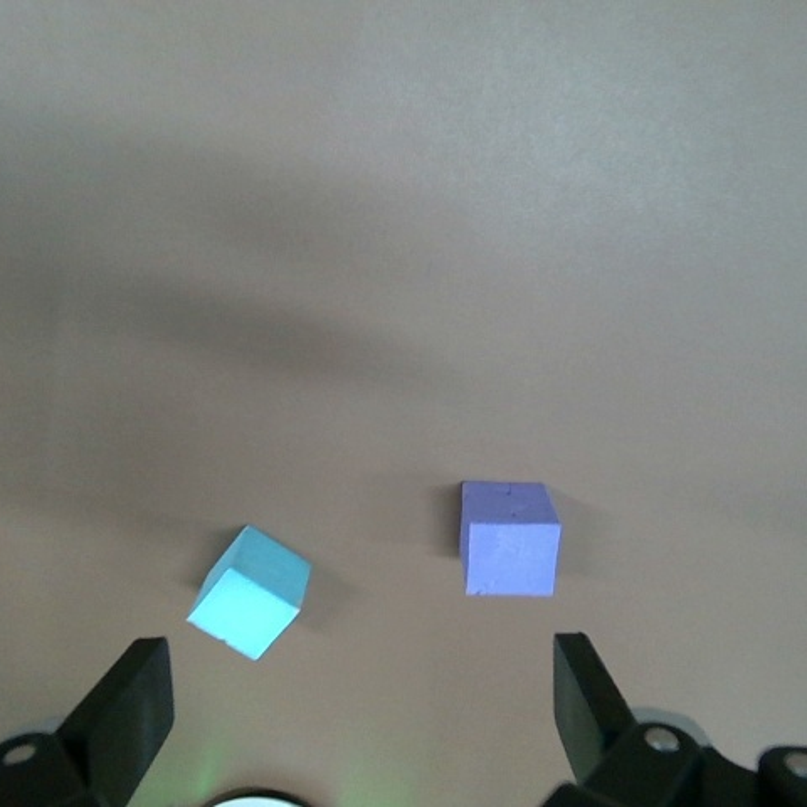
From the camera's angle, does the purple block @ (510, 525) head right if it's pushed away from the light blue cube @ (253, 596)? Yes
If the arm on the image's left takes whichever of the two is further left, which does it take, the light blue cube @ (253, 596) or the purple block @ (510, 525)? The light blue cube
